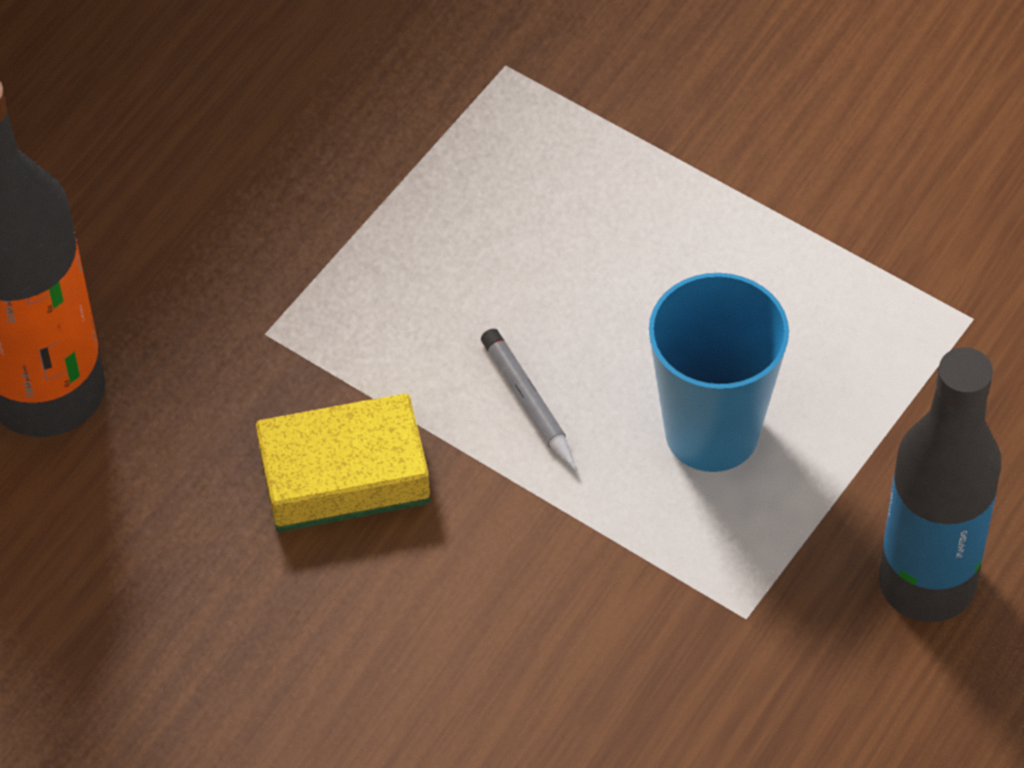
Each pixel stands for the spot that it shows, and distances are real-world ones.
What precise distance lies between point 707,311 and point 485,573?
21.1cm

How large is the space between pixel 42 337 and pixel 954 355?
555mm

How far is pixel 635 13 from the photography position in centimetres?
228.3

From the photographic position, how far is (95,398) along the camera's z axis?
2.100 meters

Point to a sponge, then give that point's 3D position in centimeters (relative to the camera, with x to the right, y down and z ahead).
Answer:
(343, 462), at (-10.4, 4.8, 204.4)

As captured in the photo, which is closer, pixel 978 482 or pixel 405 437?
pixel 978 482

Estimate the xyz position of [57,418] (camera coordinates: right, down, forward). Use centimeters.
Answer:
(-28.5, 2.2, 208.4)

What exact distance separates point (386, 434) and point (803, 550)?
0.267 meters

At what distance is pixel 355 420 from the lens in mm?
2060

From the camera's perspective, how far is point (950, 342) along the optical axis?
212.8 cm

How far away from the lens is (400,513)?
2.063 metres

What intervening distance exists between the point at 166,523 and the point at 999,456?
51.9cm

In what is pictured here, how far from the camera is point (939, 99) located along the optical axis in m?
2.238

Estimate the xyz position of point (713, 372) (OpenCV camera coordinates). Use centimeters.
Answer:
(12.7, -0.7, 208.8)

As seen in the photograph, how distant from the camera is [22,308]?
77.97 inches

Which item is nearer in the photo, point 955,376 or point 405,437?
point 955,376

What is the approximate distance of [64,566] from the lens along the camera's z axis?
204.5 cm

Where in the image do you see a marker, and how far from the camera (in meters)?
(527, 393), 2.095 meters

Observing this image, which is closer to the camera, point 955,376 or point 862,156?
point 955,376
